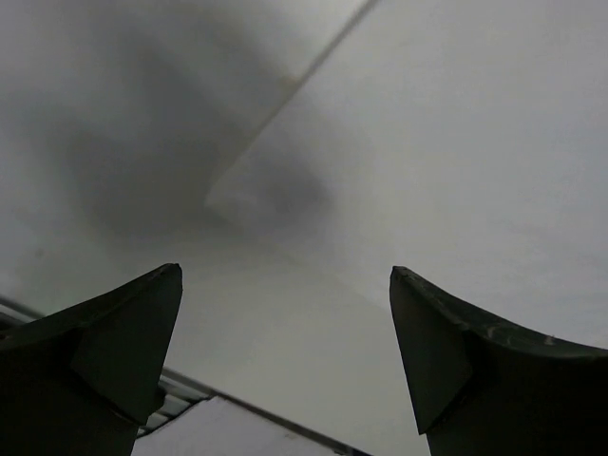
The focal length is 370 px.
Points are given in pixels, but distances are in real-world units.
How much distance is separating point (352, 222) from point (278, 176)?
0.050 metres

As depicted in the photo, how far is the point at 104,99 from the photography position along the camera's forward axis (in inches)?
6.29

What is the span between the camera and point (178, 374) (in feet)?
0.910

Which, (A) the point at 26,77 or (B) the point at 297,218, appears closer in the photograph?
(A) the point at 26,77

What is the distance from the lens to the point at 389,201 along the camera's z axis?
20.0 cm

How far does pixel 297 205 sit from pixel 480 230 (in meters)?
0.108

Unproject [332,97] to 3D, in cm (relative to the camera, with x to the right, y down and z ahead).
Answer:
(1.6, -6.0, 16.7)

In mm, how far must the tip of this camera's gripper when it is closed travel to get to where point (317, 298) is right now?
94

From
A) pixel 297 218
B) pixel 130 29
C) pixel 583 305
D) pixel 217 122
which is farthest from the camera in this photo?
pixel 583 305

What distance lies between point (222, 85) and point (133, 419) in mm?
130

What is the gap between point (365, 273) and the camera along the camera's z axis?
0.745 feet

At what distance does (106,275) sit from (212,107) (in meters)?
0.120

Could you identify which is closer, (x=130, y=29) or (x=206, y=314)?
(x=130, y=29)

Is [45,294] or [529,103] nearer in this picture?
[529,103]

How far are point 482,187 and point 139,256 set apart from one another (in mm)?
193

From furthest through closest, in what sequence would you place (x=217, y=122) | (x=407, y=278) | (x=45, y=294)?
(x=45, y=294)
(x=217, y=122)
(x=407, y=278)

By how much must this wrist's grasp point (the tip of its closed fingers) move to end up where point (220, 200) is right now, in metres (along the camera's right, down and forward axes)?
(-0.034, -0.032, 0.042)

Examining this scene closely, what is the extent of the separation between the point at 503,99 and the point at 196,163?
0.485 ft

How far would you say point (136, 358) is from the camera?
0.361ft

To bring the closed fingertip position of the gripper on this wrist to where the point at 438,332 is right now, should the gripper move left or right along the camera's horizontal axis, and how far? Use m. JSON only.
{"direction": "right", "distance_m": 0.042}

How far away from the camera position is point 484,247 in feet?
0.735

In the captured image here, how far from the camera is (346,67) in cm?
16.0

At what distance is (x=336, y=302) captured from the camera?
24.1cm

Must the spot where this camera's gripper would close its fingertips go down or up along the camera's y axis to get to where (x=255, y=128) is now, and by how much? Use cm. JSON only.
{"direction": "up", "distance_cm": 6.4}

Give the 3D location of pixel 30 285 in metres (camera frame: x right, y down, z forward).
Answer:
(-0.156, 0.032, 0.216)

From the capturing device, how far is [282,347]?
26.5cm

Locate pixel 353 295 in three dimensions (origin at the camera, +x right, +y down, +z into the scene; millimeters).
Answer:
(36, 41, 238)
